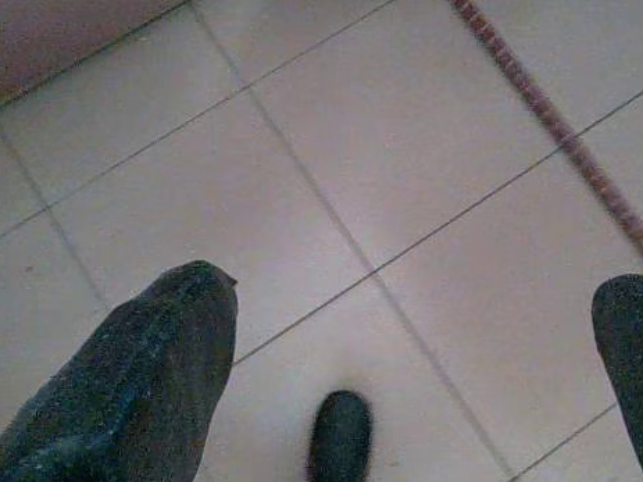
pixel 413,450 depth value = 64.2 centimeters
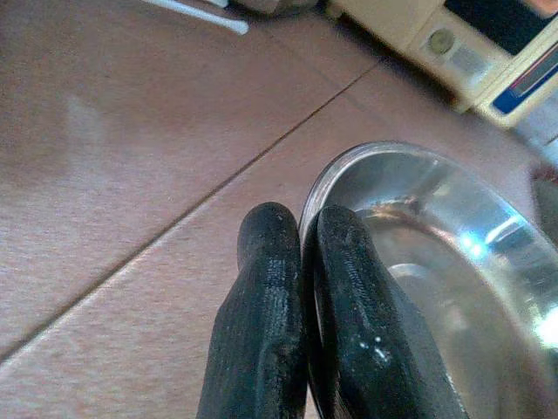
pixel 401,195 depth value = 17.4 centimeters
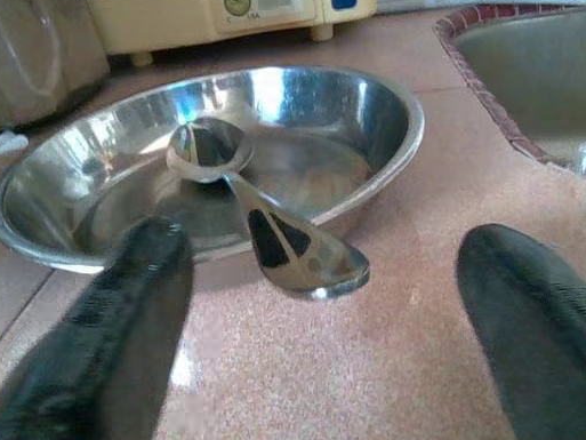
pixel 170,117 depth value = 22.9 centimeters
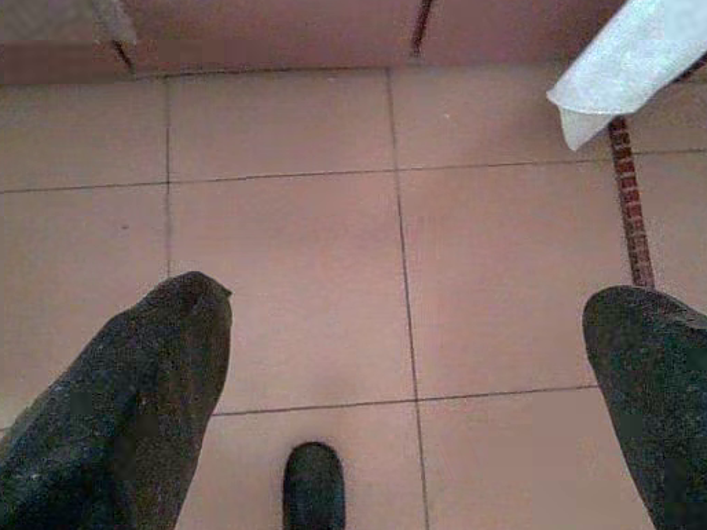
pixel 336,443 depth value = 64.4 centimeters
